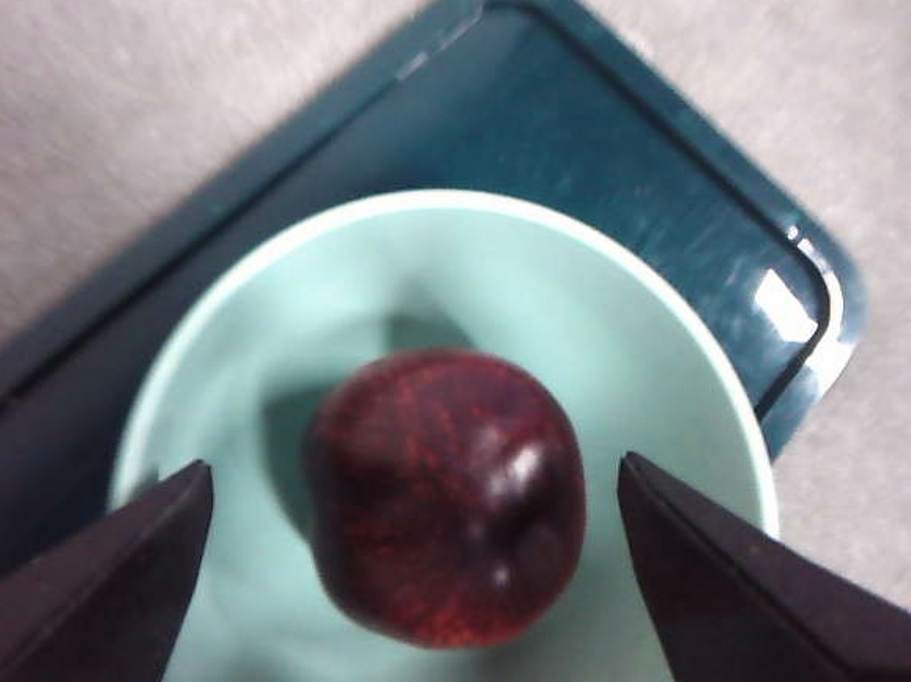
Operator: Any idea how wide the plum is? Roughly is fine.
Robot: 2 inches.
